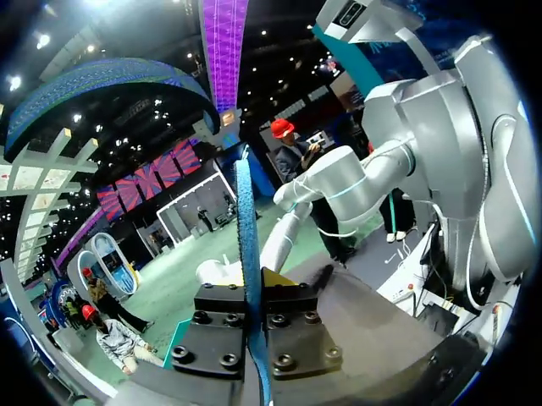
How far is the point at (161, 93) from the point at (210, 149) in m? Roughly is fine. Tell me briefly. The distance separating the point at (161, 93) and the point at (210, 149) is roughly 3.3 m.
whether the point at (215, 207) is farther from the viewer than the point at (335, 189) Yes
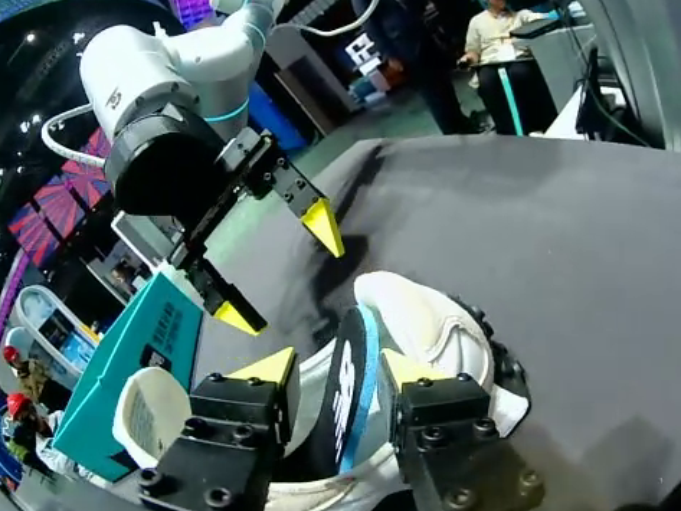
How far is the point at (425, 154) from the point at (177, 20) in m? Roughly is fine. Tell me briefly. The distance separating the point at (425, 154) and the point at (177, 20) is roughly 6.2 m.
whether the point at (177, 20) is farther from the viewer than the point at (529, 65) Yes
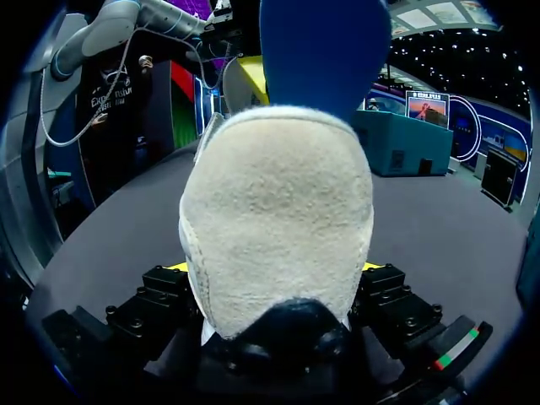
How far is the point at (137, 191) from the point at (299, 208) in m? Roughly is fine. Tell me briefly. The distance separating the point at (137, 191) and the point at (299, 208) is roughly 0.4 m.
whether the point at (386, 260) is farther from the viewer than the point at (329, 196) Yes
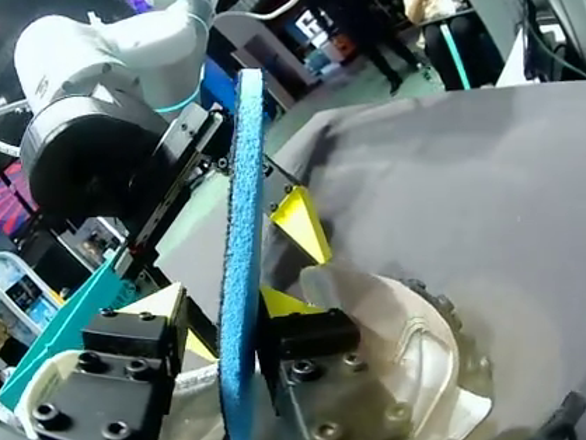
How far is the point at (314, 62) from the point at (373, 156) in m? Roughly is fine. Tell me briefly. The distance separating the point at (314, 62) and the point at (373, 156) is roughly 5.5 m.
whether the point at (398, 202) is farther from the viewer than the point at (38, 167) Yes
